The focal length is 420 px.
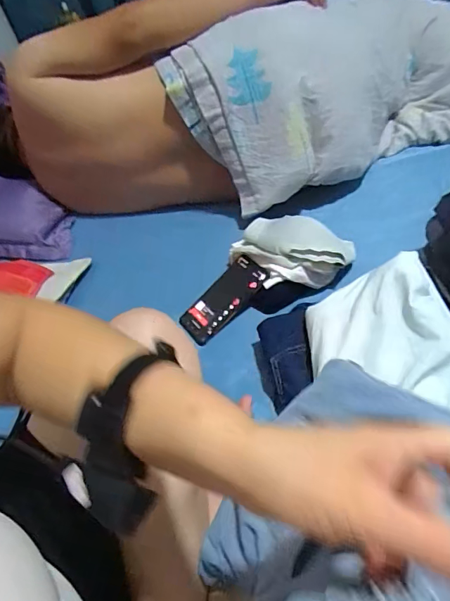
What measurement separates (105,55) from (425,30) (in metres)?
0.70

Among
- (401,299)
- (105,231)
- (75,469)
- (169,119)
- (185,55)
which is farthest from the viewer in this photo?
(105,231)

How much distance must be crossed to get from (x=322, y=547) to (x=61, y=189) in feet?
3.26

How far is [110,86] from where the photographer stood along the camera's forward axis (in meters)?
0.83

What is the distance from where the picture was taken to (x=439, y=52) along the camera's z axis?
937 millimetres

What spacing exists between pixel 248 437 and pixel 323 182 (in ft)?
2.39

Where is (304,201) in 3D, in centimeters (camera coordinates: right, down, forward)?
(17.2, -21.3, 90.4)

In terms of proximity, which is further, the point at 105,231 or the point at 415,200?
the point at 105,231

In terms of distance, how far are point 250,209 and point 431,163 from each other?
17.68 inches

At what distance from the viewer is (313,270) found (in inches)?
27.48

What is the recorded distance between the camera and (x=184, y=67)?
0.77m

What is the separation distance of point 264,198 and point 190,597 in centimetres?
66.2

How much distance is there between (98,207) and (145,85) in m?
0.34

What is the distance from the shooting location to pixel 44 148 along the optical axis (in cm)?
97.0

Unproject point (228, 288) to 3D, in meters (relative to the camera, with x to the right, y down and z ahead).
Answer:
(0.007, -0.021, 0.745)

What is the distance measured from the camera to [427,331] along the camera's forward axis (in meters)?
0.48

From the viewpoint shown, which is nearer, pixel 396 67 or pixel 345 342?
pixel 345 342

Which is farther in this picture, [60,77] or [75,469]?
[60,77]

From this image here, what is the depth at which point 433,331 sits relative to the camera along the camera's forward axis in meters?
0.48

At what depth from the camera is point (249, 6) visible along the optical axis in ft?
2.62

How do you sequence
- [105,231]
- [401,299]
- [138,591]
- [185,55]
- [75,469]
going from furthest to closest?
[105,231] > [185,55] > [401,299] > [138,591] > [75,469]

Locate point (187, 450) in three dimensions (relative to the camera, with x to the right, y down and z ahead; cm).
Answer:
(-2.1, 8.4, 23.4)

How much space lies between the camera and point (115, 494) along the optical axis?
273mm
